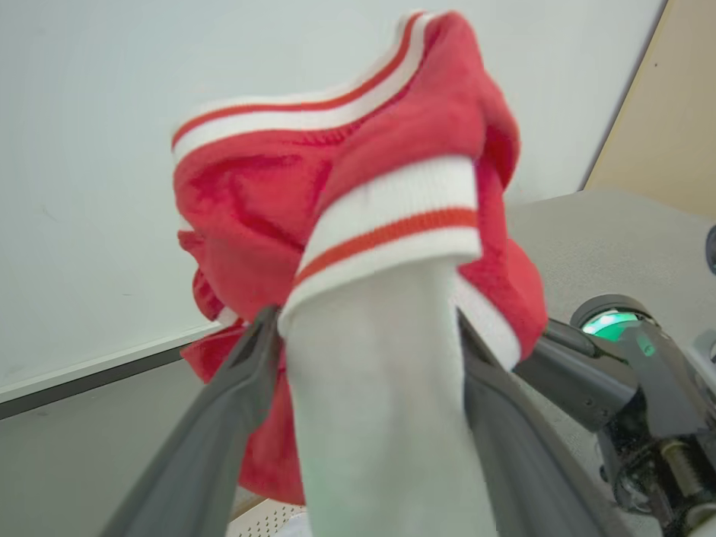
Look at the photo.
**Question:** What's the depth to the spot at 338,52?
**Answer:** 28 inches

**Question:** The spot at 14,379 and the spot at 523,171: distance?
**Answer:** 58 inches

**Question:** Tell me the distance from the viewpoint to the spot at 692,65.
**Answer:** 47 inches

